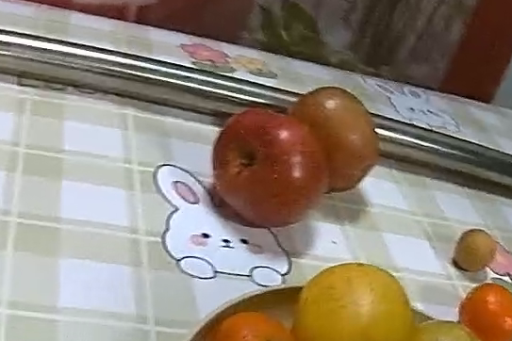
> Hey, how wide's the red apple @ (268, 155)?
Best guess: 0.065 m.
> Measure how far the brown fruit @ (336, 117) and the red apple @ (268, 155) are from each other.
My estimate is 0.069 m.
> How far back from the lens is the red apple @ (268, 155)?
Around 0.364 m.
